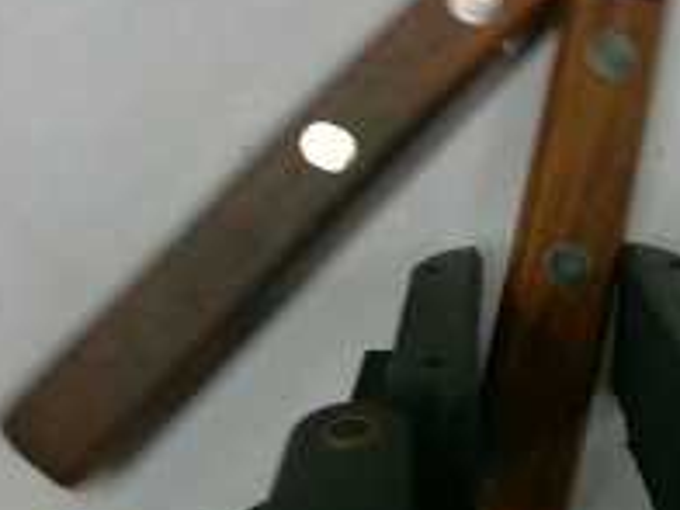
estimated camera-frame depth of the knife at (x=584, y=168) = 3.4 in
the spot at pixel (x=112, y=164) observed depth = 4.7 in
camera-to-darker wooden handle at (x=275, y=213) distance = 4.3 in
